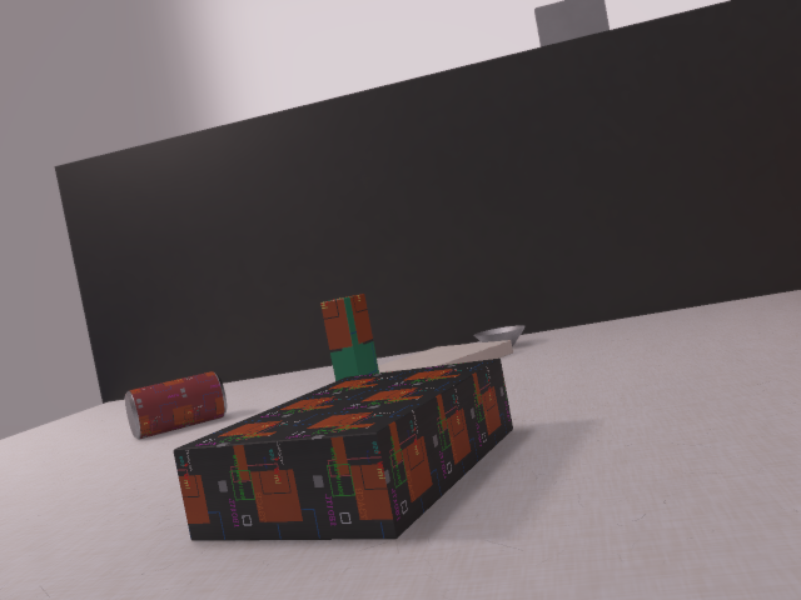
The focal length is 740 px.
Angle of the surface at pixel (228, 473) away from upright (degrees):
0°
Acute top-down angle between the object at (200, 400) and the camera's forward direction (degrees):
61°
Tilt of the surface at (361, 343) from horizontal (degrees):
90°
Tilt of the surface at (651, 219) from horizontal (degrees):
90°
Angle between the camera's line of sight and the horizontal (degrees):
2°
